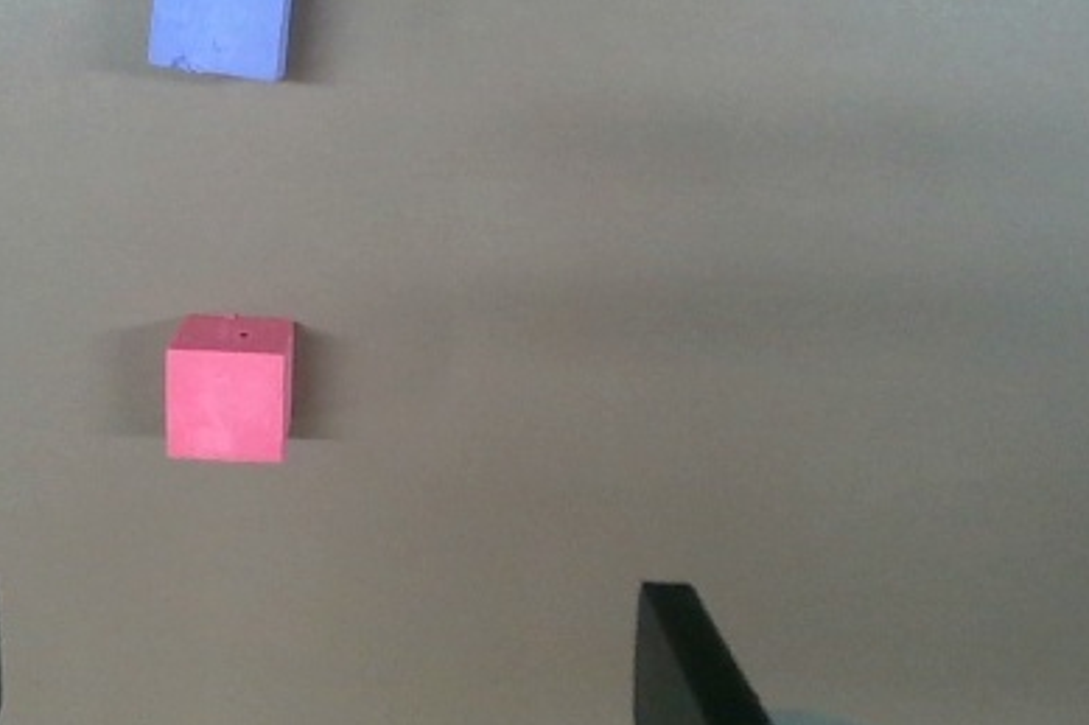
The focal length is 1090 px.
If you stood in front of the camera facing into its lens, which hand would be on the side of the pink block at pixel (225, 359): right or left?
Right.
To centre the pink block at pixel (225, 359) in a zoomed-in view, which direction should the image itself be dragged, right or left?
Right.
